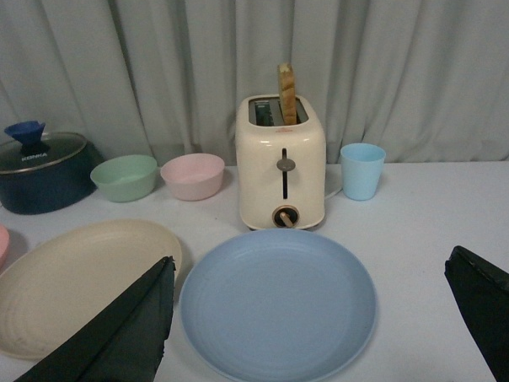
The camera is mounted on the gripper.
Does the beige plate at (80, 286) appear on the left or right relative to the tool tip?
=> left
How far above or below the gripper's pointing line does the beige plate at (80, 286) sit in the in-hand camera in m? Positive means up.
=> -0.263
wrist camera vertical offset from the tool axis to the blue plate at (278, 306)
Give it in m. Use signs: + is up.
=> -0.261
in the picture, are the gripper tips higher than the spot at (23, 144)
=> no
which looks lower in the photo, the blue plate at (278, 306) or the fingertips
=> the blue plate at (278, 306)
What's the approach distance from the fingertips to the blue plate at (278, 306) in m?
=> 0.200
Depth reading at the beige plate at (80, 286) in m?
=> 0.434
